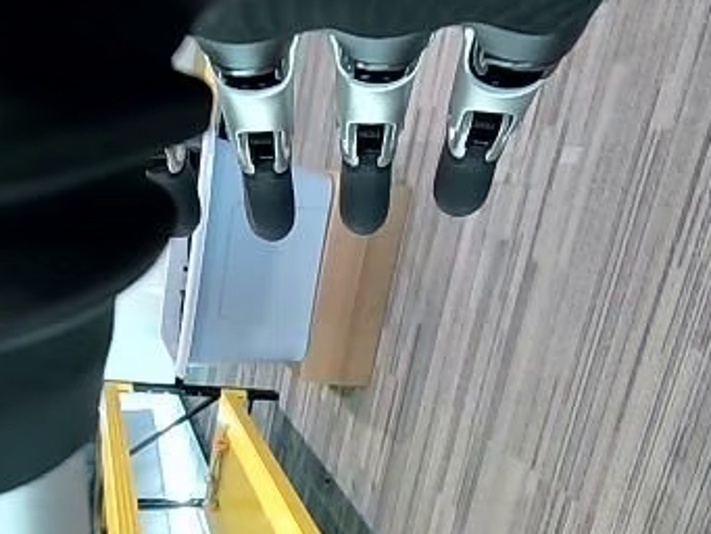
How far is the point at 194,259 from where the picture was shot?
3.925 ft

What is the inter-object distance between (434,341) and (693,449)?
54.8 centimetres

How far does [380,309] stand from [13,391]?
4.219 feet

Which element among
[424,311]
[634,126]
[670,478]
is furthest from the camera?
[424,311]

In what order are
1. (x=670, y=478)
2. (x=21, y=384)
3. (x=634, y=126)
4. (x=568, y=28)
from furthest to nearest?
(x=634, y=126), (x=670, y=478), (x=568, y=28), (x=21, y=384)

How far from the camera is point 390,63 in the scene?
130 millimetres

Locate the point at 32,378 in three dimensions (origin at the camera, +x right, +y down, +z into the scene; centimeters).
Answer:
(-3.1, 1.1, 6.1)

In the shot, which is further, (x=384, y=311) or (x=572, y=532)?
(x=384, y=311)

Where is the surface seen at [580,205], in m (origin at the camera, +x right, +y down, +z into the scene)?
(0.289, -0.077, 0.863)

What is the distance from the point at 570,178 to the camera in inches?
34.81

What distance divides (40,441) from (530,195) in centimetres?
94.4

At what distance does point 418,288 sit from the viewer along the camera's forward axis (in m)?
1.251

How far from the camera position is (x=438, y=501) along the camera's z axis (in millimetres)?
1139

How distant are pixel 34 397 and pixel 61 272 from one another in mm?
15

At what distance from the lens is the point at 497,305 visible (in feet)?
3.328

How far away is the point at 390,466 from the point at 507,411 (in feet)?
1.384

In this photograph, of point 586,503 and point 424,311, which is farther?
point 424,311

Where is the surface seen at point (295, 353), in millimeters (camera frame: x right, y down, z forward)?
(-122, 176, 1314)

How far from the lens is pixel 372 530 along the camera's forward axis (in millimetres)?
1399

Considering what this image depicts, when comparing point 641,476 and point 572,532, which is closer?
point 641,476

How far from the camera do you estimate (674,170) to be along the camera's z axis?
0.735 meters

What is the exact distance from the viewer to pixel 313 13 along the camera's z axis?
0.085m

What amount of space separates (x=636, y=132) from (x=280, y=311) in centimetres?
72.1
